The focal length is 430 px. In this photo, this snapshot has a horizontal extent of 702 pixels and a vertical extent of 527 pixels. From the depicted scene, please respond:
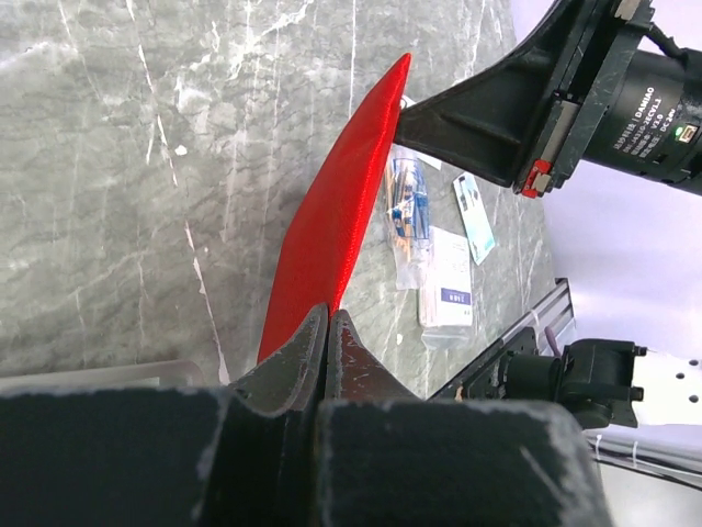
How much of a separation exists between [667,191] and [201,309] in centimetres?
66.2

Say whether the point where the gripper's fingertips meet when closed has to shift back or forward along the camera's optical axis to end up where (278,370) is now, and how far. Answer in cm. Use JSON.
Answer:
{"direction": "back", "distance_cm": 5.9}

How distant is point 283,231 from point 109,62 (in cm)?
14.3

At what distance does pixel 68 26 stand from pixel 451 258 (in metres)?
0.345

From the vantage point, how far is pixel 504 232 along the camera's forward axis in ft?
1.888

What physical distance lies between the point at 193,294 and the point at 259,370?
7.21 inches

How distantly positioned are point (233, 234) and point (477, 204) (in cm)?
33.7

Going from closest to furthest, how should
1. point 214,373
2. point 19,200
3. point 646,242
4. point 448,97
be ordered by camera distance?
point 19,200 → point 448,97 → point 214,373 → point 646,242

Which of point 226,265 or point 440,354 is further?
point 440,354

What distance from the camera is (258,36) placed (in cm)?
30.4

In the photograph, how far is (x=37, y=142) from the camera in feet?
0.674

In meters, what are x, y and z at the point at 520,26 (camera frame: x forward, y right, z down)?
(0.671, 0.270, -0.378)

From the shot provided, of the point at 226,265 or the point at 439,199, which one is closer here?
the point at 226,265

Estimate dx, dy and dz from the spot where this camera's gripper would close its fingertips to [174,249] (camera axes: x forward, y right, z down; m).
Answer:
(0.102, -0.096, -0.027)

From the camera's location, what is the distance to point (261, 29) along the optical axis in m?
0.306

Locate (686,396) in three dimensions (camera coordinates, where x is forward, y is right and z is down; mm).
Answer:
(382, 303, 117)

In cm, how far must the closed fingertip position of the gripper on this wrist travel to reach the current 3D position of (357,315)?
21.0

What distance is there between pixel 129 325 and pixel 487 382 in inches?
15.57

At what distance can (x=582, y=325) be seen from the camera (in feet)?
2.451

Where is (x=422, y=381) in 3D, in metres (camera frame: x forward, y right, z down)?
(0.419, 0.072, 0.112)

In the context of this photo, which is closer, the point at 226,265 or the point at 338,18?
the point at 226,265

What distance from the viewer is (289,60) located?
32.3cm

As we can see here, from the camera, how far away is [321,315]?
132mm

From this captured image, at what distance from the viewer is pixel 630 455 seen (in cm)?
70.0

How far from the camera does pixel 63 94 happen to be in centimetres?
21.4

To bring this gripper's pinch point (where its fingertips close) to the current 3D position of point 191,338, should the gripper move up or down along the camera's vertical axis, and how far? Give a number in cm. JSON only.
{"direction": "down", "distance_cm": 2.5}

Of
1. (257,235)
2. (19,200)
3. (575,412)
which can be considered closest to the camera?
(19,200)
